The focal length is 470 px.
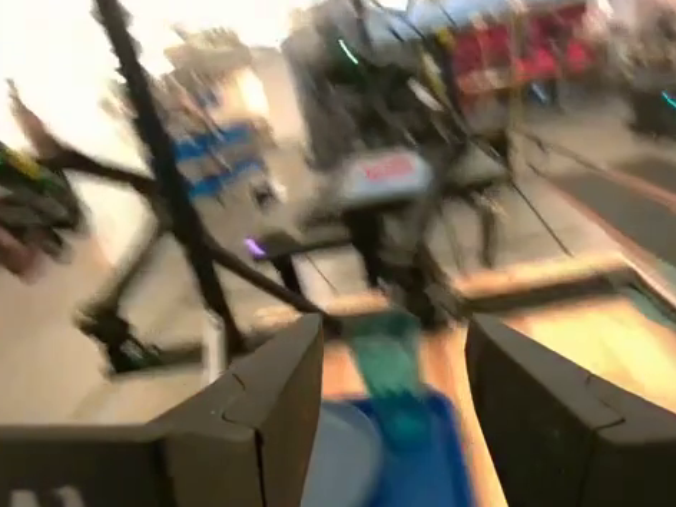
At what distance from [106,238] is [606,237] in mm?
3521

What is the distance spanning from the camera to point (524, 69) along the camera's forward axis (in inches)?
188.59

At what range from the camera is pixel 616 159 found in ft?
13.297

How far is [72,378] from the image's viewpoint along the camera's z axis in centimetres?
235.5

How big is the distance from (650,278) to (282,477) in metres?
0.890

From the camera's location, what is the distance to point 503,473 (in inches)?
3.34

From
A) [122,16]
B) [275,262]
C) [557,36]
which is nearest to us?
[122,16]

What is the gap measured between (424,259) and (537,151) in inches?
169.78

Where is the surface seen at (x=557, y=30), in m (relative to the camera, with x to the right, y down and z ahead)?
(2.237, -2.266, 4.651)

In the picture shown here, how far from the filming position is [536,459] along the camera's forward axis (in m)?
0.073

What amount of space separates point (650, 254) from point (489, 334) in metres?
2.979

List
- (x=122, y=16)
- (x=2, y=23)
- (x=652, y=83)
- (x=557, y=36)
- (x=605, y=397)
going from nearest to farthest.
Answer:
(x=605, y=397) → (x=122, y=16) → (x=2, y=23) → (x=652, y=83) → (x=557, y=36)

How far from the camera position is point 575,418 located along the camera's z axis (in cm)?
6.2

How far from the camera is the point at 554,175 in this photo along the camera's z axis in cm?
409.4

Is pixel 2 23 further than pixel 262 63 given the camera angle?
No

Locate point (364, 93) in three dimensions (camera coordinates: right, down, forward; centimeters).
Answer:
(3.6, -21.4, 62.4)

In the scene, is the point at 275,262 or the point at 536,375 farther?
the point at 275,262

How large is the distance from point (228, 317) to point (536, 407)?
838mm

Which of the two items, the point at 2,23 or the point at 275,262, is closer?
the point at 275,262

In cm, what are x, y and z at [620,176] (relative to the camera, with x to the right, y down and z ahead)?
(227.4, -61.6, 365.7)

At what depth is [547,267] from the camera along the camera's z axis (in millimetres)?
912

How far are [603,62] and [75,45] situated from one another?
4.860 m

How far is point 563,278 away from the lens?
849 mm
